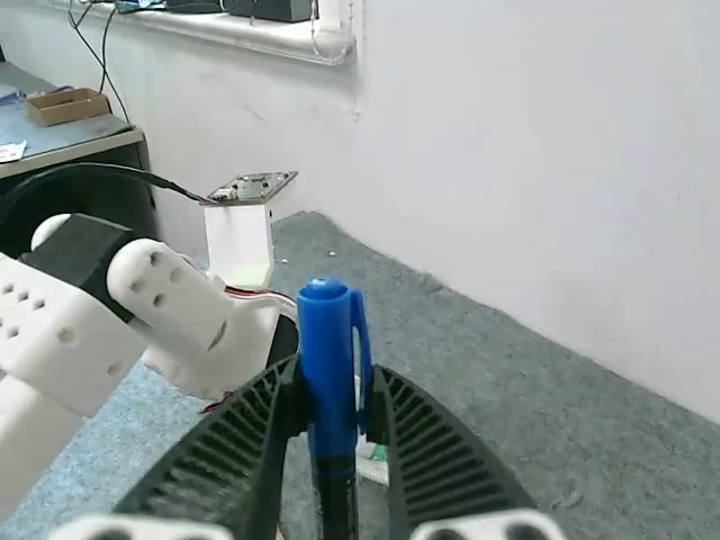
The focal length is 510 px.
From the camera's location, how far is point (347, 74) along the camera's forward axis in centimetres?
62.6

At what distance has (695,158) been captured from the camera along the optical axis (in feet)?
1.279

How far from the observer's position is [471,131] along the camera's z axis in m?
0.526

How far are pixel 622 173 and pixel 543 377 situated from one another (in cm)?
20.3

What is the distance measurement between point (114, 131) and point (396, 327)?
94.1 centimetres

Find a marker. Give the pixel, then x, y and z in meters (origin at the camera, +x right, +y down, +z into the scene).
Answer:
[329,350], at (-0.010, 0.019, 0.118)

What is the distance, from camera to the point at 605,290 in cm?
48.5

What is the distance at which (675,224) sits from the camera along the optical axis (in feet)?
1.372

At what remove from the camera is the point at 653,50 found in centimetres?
38.4

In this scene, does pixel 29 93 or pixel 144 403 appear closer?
pixel 144 403

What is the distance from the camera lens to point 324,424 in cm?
12.4

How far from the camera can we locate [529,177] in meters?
0.499

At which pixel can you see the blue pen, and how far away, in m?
(329, 326), 0.116 m

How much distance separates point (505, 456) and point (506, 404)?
2.22 inches

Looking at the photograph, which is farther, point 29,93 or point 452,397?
point 29,93

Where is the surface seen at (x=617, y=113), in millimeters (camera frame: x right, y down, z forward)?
(202, -130, 419)

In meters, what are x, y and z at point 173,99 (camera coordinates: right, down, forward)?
(-0.386, -0.335, 0.995)

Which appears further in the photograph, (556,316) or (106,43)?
(106,43)
